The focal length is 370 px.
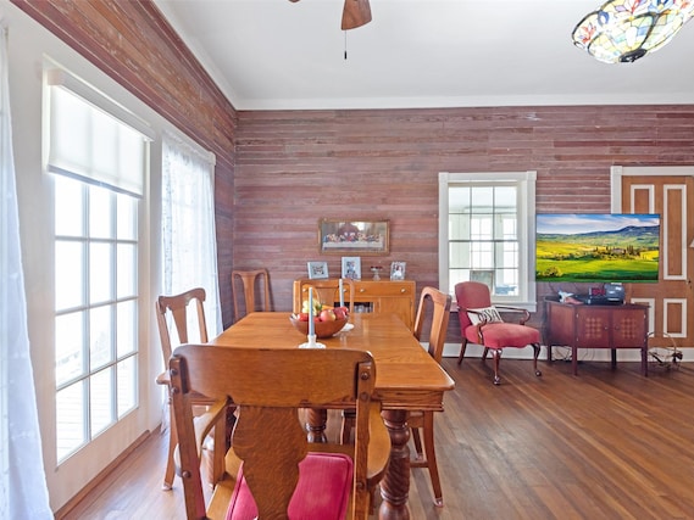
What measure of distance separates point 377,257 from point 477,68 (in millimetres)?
2212

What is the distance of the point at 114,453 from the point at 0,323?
118cm

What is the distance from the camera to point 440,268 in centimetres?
440

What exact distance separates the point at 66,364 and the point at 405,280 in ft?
10.5

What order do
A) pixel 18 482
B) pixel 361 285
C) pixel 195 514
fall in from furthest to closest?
pixel 361 285 > pixel 18 482 > pixel 195 514

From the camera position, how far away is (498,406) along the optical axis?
2.99 metres

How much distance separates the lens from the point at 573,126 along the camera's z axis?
439 cm

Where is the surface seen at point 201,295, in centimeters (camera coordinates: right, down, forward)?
(-85, 21, 211)

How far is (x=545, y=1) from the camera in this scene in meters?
2.70

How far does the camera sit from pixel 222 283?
3984 millimetres

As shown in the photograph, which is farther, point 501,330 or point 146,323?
point 501,330

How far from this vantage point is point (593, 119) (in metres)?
4.39

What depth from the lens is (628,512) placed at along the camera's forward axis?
1798mm

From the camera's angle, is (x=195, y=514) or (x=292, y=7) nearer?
(x=195, y=514)

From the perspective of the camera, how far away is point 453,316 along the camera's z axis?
14.5ft

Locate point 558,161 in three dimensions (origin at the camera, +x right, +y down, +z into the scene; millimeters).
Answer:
(2461, -1156, 4395)

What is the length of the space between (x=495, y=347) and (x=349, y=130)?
9.49 ft

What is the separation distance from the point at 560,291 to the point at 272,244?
3430 mm

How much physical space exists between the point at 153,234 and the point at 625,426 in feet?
11.8

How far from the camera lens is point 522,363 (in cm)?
421

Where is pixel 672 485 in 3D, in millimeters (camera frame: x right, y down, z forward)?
(1726, 1199, 2021)

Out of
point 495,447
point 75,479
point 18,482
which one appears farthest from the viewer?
point 495,447
